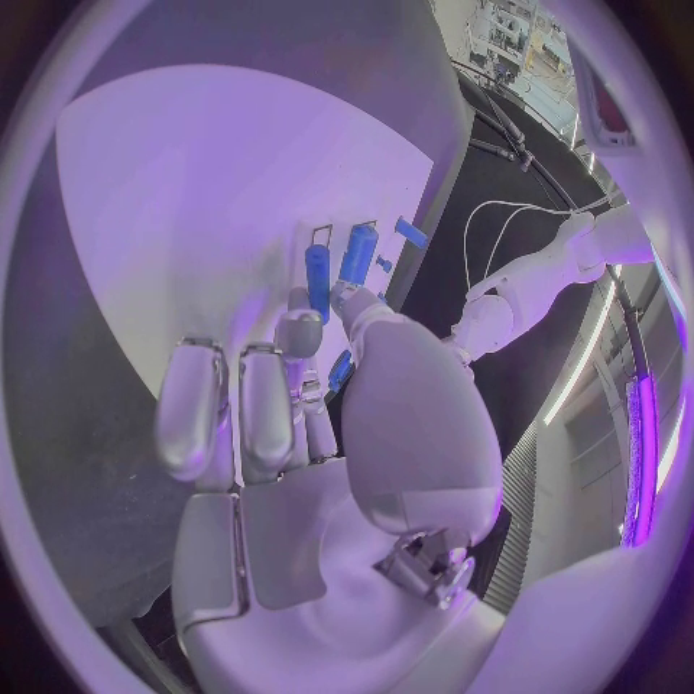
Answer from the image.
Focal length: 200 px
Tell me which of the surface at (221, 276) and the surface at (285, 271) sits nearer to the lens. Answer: surface at (221, 276)
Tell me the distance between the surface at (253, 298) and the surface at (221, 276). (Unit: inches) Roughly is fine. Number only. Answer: 1
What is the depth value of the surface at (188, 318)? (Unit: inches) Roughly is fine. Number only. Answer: 3
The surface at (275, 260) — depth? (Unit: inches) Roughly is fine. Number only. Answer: 5
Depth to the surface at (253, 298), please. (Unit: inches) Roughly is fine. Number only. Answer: 5
